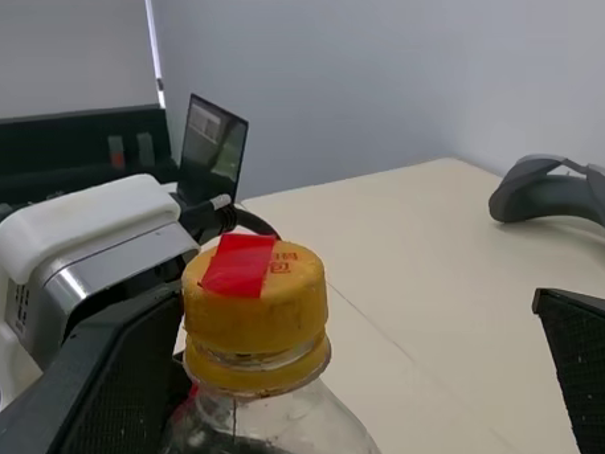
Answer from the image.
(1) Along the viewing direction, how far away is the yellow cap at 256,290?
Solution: 86 mm
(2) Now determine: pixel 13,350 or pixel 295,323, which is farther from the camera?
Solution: pixel 13,350
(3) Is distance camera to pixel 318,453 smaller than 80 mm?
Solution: no
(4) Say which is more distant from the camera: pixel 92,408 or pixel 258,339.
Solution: pixel 258,339
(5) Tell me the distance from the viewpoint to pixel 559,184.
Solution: 558 mm
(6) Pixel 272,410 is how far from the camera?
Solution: 98 mm
